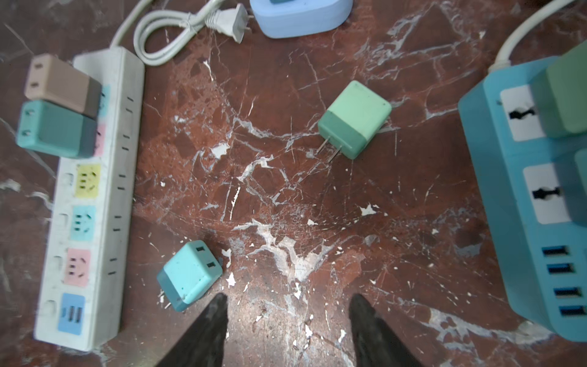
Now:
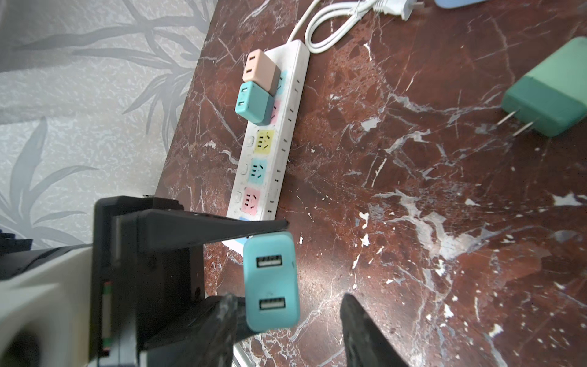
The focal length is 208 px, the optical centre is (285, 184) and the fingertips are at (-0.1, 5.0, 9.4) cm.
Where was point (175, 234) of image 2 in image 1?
out of view
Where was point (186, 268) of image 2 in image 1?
out of view
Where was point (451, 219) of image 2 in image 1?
[299, 241]
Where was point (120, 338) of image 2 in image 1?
out of view
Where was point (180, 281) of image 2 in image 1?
out of view
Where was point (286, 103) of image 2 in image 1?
[115, 128]
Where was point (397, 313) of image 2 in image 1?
[269, 350]
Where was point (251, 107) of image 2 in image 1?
[47, 138]
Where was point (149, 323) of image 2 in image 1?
out of view
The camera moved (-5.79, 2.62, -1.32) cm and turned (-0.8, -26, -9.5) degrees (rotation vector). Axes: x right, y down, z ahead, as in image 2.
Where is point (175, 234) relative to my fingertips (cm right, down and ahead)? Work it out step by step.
Same point in image 1: out of view, so can't triangulate
Depth by eye ≈ 10.9 cm
Right of the camera ≈ -5.8 cm
Down from the camera ≈ 2.4 cm
From the fingertips = (right, down, depth) − fingertips = (-5.8, 2.4, 10.9) − (-0.1, 5.0, 9.4) = (-5.7, -2.6, 1.5) cm
Would the fingertips close on that exact spot? no
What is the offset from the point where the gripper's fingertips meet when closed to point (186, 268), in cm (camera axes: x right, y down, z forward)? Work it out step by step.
Same point in image 1: out of view, so can't triangulate
Depth by eye ≈ 14.7 cm
Right of the camera ≈ -7.0 cm
Down from the camera ≈ 5.6 cm
From the fingertips = (right, down, depth) − fingertips = (-7.0, 5.6, 14.7) − (-0.1, 5.0, 9.4) = (-6.9, 0.6, 5.3) cm
Would the fingertips close on that exact spot? no
